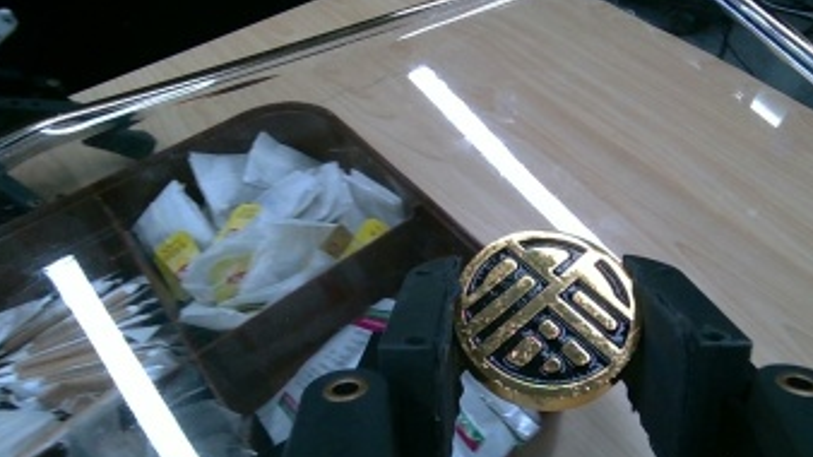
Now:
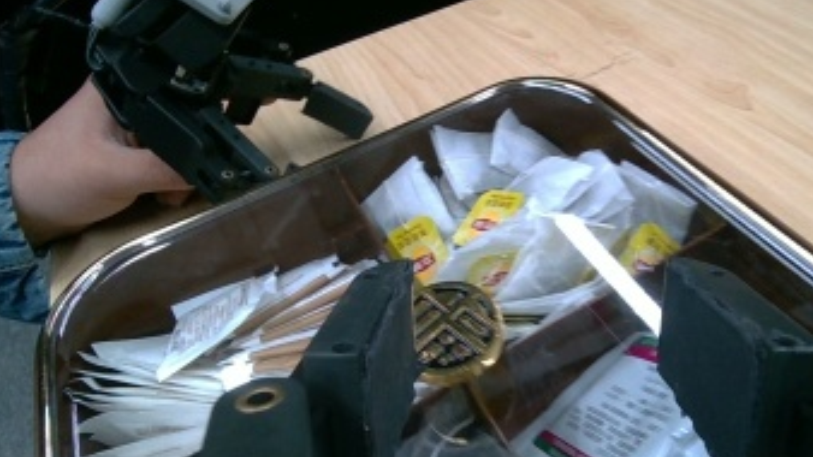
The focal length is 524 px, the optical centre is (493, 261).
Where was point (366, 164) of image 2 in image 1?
[132, 190]
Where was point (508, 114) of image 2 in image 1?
[264, 136]
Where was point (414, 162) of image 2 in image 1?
[175, 185]
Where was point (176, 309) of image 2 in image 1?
out of view
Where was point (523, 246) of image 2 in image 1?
[256, 249]
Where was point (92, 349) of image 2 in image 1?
out of view
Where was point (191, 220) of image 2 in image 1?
out of view
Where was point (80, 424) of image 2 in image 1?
out of view
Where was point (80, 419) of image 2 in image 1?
out of view
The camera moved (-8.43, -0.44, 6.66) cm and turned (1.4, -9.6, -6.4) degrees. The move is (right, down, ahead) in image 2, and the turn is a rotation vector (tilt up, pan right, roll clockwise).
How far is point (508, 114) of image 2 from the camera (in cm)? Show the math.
Same point in image 1: (264, 136)
Lens distortion: small
Corrected for the turn = (264, 136) rotated by (-1.4, 9.6, 6.4) degrees = (377, 137)
Shift in x = 377 - 508 = -131 px
Pixels from centre = 377 - 493 = -116 px
Depth = (focal length · move right - pixels from centre · move ahead) / shift = (524 · (-8.43) - (-116) · 6.66) / (-131) = (-4417.32 - (-772.56)) / (-131) = -3644.76 / (-131) = 27.8 cm
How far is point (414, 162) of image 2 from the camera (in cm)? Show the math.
Same point in image 1: (175, 185)
Lens distortion: small
Corrected for the turn = (175, 185) rotated by (-1.4, 9.6, 6.4) degrees = (294, 176)
Shift in x = 294 - 414 = -120 px
Pixels from centre = 294 - 493 = -199 px
Depth = (focal length · move right - pixels from centre · move ahead) / shift = (524 · (-8.43) - (-199) · 6.66) / (-120) = (-4417.32 - (-1325.34)) / (-120) = -3091.98 / (-120) = 25.8 cm
